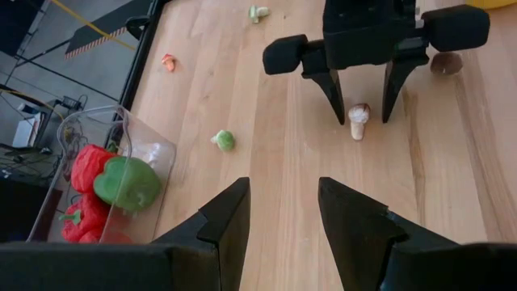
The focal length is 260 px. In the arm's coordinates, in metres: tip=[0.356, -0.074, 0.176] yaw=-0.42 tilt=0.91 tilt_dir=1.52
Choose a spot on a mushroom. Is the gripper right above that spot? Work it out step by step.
Mushroom: at (359, 111)
Spot straight below the gripper: (349, 245)
Gap right in the image ≈ 0.034 m
Gap up in the image ≈ 0.131 m
Image right, in the arm's axes = (cos(yaw), sin(yaw)) = (cos(-0.42), sin(-0.42)) = (0.913, -0.408)
Image up, in the arm's axes = (-sin(yaw), cos(yaw)) = (0.408, 0.913)
Move = gap right × image right + gap up × image up = 0.034 × (0.913, -0.408) + 0.131 × (0.408, 0.913) = (0.084, 0.106) m
New position = tip + move = (0.356, -0.074) + (0.084, 0.106) = (0.440, 0.032) m
Length of the move = √(0.084² + 0.106²) = 0.135 m
Lined up (within 0.02 m)? 0.135 ≥ 0.02, so no
